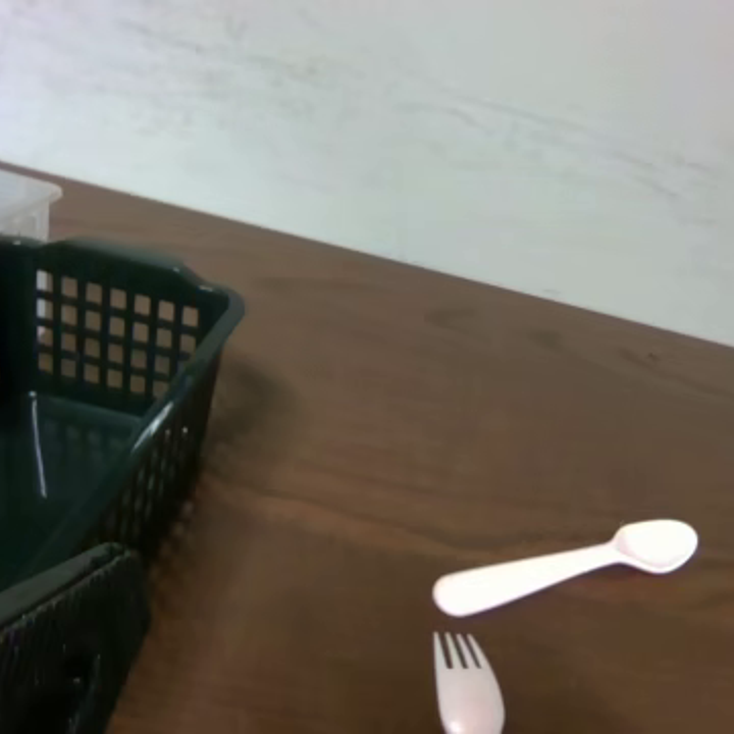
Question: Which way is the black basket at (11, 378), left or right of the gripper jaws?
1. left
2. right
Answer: 1. left

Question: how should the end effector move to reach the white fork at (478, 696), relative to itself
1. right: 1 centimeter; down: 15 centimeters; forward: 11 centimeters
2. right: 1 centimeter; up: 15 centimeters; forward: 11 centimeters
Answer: 1. right: 1 centimeter; down: 15 centimeters; forward: 11 centimeters

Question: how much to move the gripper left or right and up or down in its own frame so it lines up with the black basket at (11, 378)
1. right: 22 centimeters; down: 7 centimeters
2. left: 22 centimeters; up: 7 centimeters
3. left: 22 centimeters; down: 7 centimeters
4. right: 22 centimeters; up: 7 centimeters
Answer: 3. left: 22 centimeters; down: 7 centimeters

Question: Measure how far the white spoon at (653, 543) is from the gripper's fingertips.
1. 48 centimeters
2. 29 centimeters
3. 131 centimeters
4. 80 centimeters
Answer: 2. 29 centimeters

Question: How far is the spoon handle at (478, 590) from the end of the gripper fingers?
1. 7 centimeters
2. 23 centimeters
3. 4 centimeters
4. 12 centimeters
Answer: 2. 23 centimeters

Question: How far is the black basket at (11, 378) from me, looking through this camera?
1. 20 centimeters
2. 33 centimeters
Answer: 2. 33 centimeters

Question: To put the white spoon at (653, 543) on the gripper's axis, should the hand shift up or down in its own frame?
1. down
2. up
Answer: 1. down

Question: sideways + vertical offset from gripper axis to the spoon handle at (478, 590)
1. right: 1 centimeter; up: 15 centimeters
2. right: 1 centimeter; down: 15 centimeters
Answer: 2. right: 1 centimeter; down: 15 centimeters

